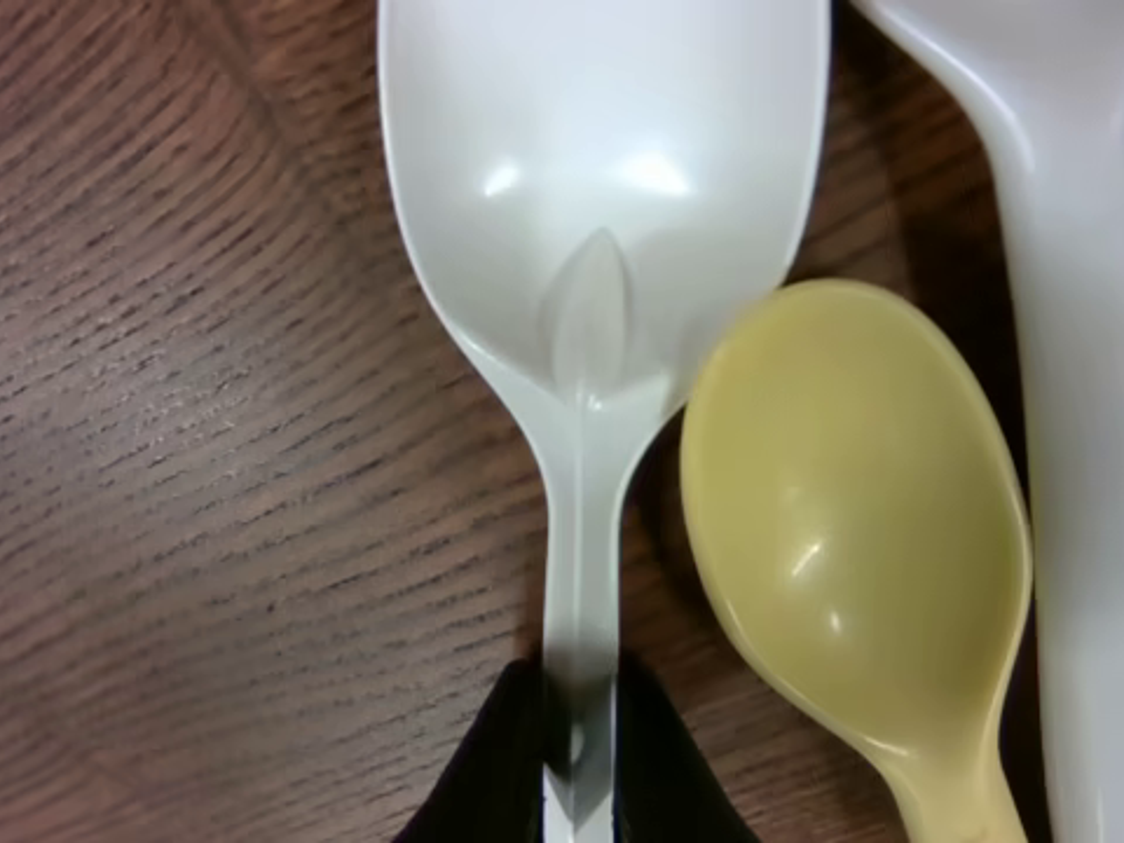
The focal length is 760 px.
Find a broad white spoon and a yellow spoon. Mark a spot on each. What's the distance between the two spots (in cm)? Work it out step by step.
Broad white spoon: pixel (598, 211), depth ≈ 7.4 cm
Yellow spoon: pixel (853, 516), depth ≈ 7.5 cm
Offset across the image ≈ 3.9 cm
Depth offset = 7.5 - 7.4 = 0.1 cm
Distance = √(offset across the image² + depth offset²) = √(3.9² + 0.1²) = 3.9 cm
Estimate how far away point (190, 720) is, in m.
0.103
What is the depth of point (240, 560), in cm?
9.4
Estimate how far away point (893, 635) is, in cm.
7.9
